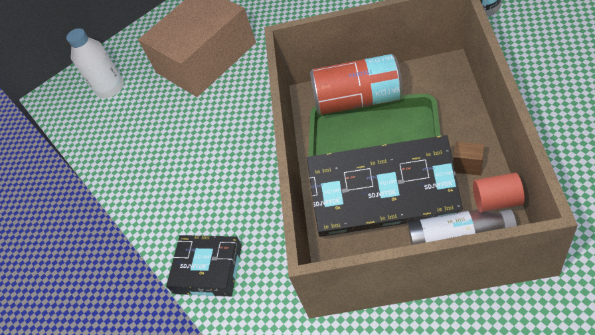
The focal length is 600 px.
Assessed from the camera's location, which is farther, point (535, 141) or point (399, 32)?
point (399, 32)

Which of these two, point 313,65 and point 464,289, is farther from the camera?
point 313,65

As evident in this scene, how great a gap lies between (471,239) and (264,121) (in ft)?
1.35

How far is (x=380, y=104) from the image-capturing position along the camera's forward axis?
883 millimetres

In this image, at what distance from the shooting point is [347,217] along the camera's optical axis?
2.326ft

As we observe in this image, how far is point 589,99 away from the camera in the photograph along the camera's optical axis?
33.04 inches

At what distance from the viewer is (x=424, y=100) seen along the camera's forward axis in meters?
0.87

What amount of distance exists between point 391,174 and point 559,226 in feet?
0.63

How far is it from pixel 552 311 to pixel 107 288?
1.46 meters

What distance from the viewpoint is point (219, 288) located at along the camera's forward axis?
2.476 feet

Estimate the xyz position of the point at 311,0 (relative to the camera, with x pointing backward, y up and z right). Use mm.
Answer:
(-1075, 298, 25)

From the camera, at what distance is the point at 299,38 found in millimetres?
886

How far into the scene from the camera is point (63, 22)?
1049mm

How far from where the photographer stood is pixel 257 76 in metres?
0.99

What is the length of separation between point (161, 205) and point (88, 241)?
1189 mm

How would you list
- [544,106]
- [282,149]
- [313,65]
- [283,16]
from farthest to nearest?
[283,16], [313,65], [544,106], [282,149]

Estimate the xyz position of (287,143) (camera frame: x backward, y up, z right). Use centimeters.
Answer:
(-77.8, 3.0, -1.2)
